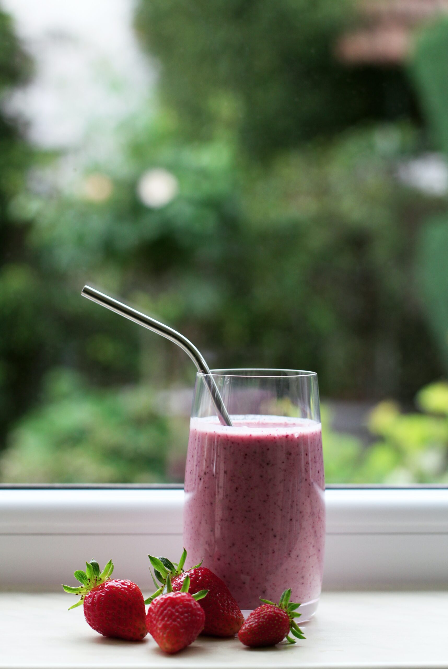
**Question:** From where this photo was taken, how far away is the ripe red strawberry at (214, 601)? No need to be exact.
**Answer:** Estimated at 18 inches.

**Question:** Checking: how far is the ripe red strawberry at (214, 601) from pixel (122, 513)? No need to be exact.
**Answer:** Just about 5 inches.

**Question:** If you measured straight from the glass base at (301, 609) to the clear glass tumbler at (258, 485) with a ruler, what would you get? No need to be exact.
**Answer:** They're about 3 inches apart.

